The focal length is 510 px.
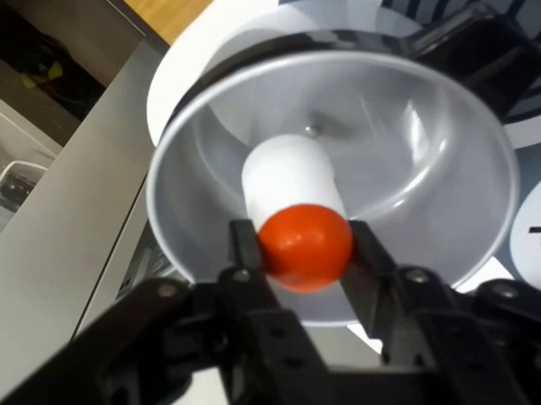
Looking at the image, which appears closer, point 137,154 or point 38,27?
point 137,154

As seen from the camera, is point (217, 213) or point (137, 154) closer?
point (217, 213)

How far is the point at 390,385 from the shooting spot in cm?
9.6

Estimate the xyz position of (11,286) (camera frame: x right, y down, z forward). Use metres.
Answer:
(-0.250, 0.082, 0.469)

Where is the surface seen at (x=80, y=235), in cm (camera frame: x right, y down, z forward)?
(-21.9, 3.8, 56.9)

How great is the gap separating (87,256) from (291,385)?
52.7 centimetres

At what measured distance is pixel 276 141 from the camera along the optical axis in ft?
0.621

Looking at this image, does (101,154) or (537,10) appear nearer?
(537,10)

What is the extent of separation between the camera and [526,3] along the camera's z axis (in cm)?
19.4

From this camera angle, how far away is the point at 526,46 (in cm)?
14.9

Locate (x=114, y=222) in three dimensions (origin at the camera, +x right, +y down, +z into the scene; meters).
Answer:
(-0.196, 0.026, 0.622)

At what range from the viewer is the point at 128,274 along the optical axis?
602 millimetres

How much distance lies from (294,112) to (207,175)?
0.051 m

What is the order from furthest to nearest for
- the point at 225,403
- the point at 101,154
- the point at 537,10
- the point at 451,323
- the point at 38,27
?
1. the point at 38,27
2. the point at 101,154
3. the point at 225,403
4. the point at 537,10
5. the point at 451,323

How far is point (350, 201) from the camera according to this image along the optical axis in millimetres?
252

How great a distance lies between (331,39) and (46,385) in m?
0.114

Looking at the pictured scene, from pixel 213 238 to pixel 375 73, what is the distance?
0.099m

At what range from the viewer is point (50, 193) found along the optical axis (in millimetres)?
559

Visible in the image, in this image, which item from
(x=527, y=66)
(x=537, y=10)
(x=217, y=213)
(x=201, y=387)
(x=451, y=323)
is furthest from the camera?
(x=201, y=387)

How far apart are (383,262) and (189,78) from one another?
0.120 m

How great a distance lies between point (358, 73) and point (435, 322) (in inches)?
5.05

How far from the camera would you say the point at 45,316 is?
48.6 centimetres

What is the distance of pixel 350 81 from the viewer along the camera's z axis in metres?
0.212
